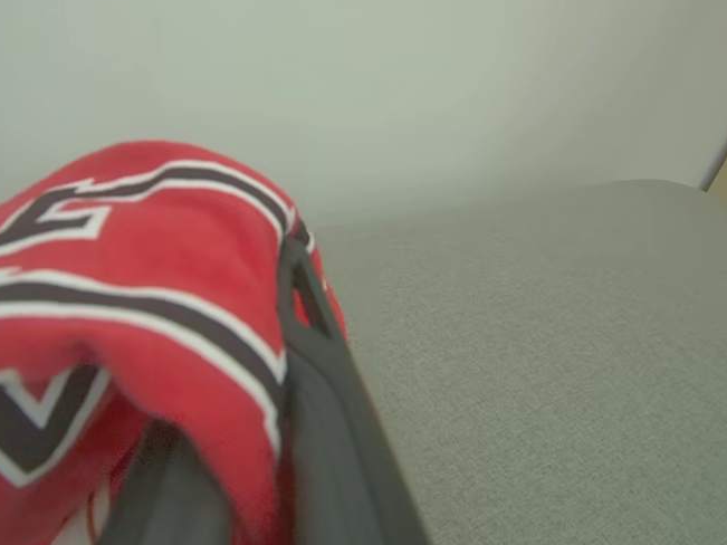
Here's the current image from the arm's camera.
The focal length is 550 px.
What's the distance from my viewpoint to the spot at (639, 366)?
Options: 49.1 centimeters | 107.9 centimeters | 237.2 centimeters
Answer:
49.1 centimeters
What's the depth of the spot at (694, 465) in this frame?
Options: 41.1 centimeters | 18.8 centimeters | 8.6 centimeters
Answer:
41.1 centimeters
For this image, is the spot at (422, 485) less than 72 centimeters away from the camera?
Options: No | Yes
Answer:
Yes
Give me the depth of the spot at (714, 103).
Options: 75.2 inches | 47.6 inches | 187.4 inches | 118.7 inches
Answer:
47.6 inches
